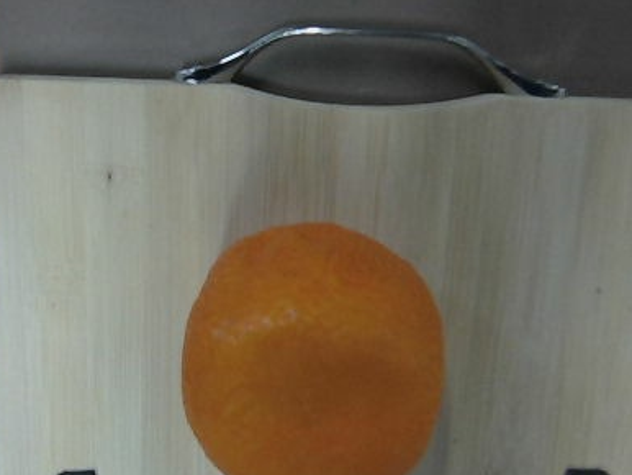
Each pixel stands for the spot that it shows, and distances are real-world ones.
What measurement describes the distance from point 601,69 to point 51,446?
0.22 meters

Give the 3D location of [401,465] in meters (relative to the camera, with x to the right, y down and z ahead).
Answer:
(0.022, 0.059, 0.198)

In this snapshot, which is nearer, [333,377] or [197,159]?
[333,377]

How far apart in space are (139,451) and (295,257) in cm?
11.1

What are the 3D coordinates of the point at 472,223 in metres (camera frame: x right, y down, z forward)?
(0.048, -0.004, 0.241)

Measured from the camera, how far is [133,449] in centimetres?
26.3

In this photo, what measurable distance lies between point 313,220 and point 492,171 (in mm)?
56

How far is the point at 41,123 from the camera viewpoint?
0.24 m

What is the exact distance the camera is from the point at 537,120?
0.769 ft

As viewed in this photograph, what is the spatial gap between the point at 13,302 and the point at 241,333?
10.6 cm

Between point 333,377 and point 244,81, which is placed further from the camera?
point 244,81

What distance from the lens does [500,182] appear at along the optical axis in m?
0.24

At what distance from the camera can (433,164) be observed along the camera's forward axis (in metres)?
0.24

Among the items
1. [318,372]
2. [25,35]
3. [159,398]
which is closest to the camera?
[318,372]

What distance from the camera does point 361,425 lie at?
191 millimetres

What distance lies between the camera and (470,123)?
235 mm

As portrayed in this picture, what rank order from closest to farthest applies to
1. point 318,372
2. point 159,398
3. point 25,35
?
1. point 318,372
2. point 25,35
3. point 159,398

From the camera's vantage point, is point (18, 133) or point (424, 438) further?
point (18, 133)

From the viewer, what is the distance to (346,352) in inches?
7.41

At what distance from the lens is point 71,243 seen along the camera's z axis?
0.808 ft

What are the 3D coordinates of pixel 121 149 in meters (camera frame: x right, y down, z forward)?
(-0.062, -0.028, 0.239)

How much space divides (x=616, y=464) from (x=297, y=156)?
14.6 centimetres

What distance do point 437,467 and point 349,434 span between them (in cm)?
8.3
